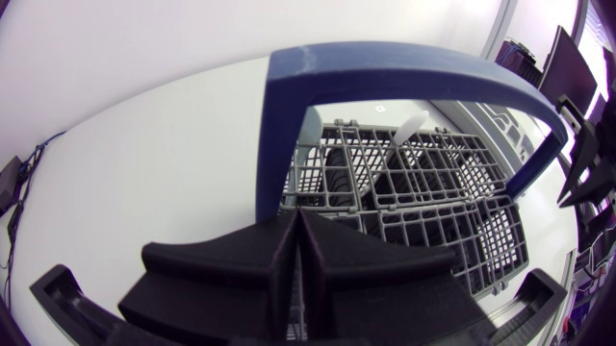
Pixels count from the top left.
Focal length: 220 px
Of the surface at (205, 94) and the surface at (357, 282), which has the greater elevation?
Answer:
surface at (357, 282)
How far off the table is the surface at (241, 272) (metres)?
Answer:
0.189
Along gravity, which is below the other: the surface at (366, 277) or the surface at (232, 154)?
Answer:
surface at (232, 154)
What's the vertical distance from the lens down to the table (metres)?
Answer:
0.231
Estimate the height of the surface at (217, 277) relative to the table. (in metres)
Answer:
0.187
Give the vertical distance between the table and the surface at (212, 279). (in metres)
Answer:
0.186
